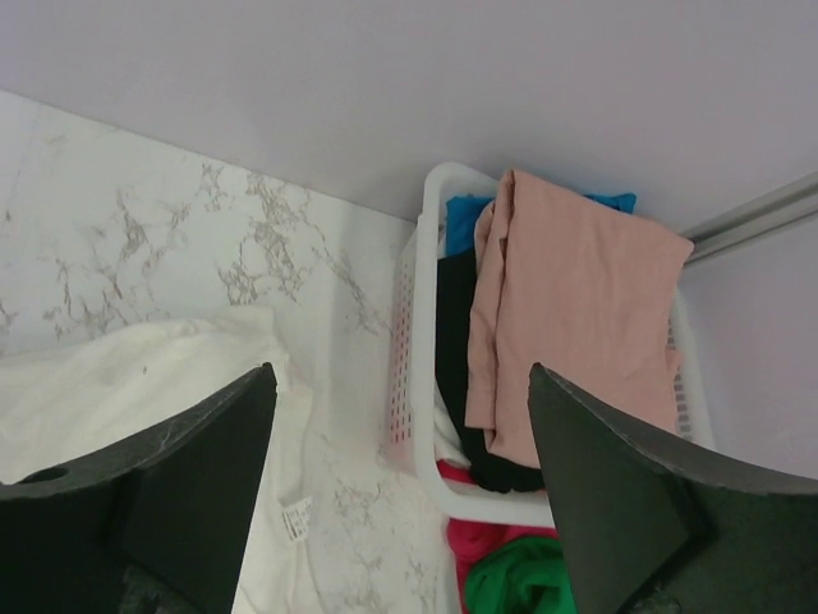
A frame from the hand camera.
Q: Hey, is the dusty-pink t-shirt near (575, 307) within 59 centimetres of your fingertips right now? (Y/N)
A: Y
